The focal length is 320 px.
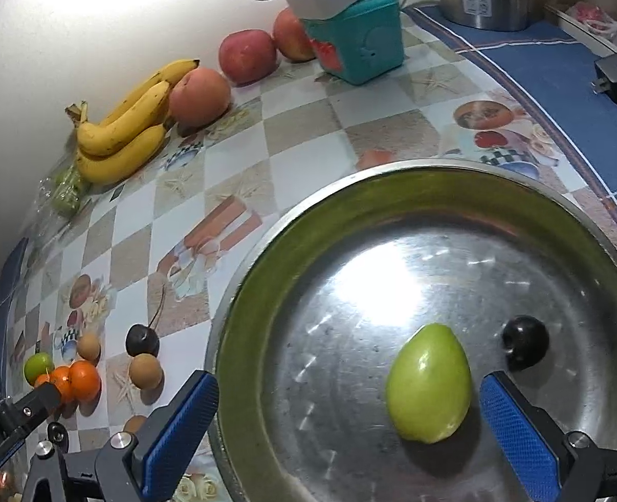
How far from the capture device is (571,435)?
49 millimetres

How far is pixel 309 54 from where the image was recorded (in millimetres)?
328

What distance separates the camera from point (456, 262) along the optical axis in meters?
0.167

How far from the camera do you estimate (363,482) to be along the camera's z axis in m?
0.129

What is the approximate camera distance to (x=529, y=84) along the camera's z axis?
21.5 cm

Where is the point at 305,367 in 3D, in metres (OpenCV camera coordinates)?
(-0.003, 0.066, 0.170)

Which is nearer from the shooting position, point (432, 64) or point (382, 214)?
point (382, 214)

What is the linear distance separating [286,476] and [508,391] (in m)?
0.123

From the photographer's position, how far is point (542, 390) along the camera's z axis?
0.117 m

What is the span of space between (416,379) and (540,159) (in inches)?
7.27

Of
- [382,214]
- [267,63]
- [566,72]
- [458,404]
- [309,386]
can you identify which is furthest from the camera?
[267,63]

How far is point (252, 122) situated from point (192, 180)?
0.083 meters

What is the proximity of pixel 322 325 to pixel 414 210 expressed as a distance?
0.087m

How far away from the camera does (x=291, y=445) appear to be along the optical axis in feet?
0.489

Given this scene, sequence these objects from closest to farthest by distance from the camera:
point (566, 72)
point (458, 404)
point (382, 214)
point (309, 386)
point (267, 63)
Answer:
point (458, 404) → point (309, 386) → point (382, 214) → point (566, 72) → point (267, 63)

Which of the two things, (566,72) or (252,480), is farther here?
(566,72)

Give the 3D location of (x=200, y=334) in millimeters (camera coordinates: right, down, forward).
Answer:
(-77, 56, 207)

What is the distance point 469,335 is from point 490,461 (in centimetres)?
7.0

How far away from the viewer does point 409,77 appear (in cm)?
26.3

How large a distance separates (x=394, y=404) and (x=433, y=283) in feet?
0.251

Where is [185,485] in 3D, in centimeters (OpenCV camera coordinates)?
(-9.1, 15.4, 15.8)

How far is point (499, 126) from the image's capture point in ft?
0.659
